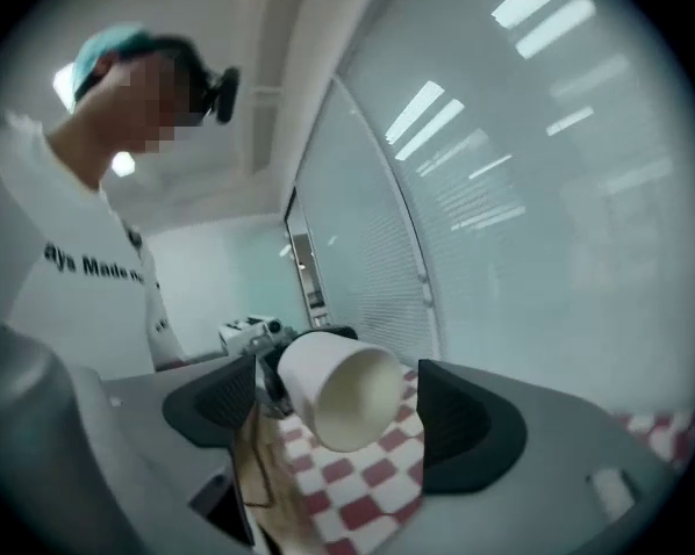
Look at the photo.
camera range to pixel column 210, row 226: 202.9 centimetres
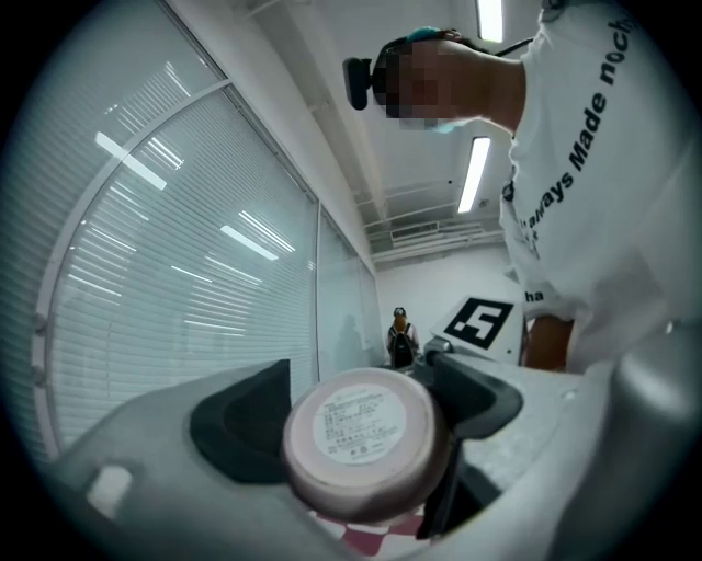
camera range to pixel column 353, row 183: 264.1 centimetres
